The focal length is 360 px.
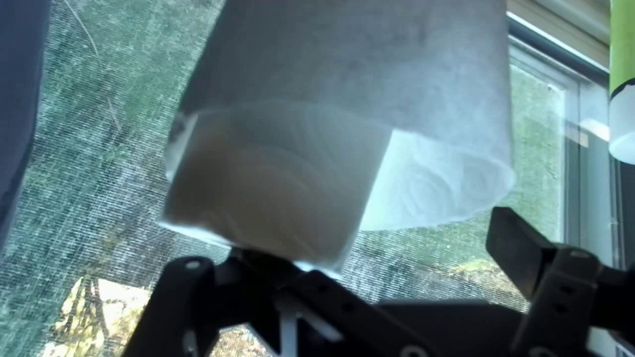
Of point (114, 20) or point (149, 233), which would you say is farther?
point (114, 20)

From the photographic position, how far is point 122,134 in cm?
24.6

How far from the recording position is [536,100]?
1.327 ft

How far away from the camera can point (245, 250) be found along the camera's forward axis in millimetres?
117

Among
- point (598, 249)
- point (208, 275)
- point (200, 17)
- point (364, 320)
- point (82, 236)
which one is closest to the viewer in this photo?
point (364, 320)

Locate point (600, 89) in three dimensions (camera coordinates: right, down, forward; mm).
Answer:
(308, -100, 400)

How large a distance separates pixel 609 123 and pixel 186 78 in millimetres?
323

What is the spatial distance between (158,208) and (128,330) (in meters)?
0.076

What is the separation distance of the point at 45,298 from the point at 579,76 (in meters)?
0.512

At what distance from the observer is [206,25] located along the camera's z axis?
0.288m

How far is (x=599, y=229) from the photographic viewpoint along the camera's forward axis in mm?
365

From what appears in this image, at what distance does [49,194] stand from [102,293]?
69 mm

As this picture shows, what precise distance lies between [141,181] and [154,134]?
3.5cm

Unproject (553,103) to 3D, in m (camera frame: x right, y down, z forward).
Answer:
(0.265, -0.087, 0.413)

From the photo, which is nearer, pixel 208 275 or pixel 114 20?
pixel 208 275

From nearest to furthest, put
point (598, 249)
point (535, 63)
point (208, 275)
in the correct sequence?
point (208, 275) → point (598, 249) → point (535, 63)

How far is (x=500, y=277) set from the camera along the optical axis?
328 millimetres

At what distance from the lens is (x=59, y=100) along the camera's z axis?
0.237m

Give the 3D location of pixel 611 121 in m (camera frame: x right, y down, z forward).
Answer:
(0.220, -0.044, 0.275)

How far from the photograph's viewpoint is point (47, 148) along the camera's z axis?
228mm

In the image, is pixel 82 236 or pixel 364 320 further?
pixel 82 236

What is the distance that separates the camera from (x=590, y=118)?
41.0 centimetres

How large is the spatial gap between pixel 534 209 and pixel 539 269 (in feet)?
0.908
